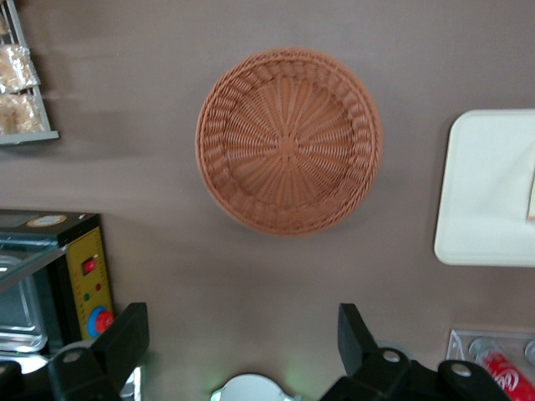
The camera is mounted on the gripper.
In the end effector's own frame, reaching the wicker at <288, 144> takes a move of 5 cm right, 9 cm up and 41 cm forward.
